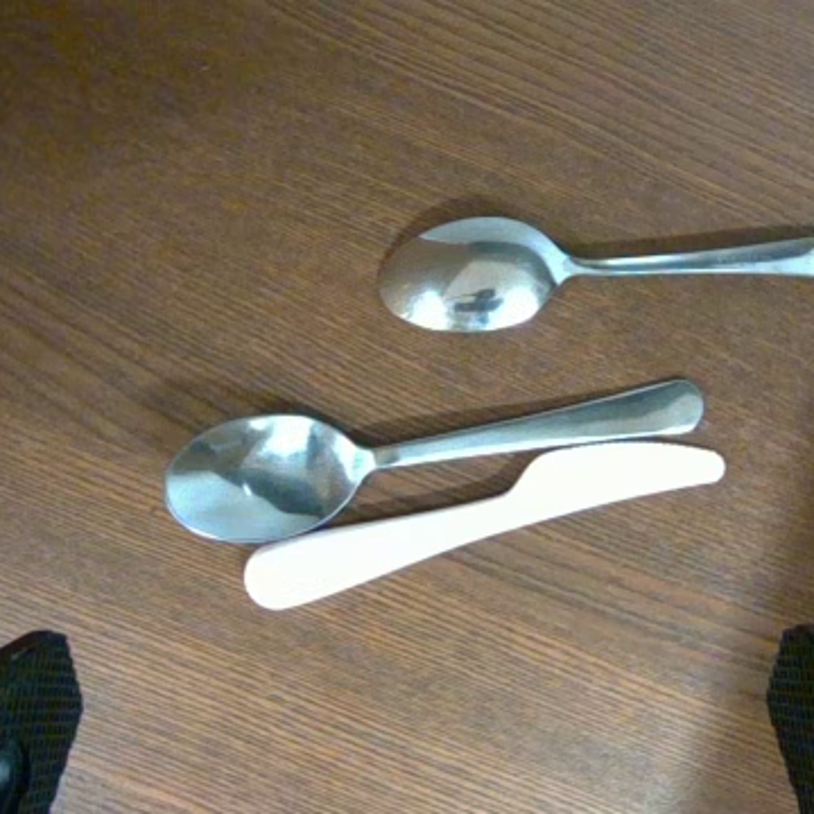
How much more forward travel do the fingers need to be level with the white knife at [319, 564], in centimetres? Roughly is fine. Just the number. 13
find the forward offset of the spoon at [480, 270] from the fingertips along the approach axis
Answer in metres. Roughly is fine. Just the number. 0.19
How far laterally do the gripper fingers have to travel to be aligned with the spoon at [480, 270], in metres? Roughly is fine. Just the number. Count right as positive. 0.02
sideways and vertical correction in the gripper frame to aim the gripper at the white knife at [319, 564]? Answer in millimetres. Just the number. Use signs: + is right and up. [-37, -84]
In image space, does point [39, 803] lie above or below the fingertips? below
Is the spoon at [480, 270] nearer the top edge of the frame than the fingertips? yes
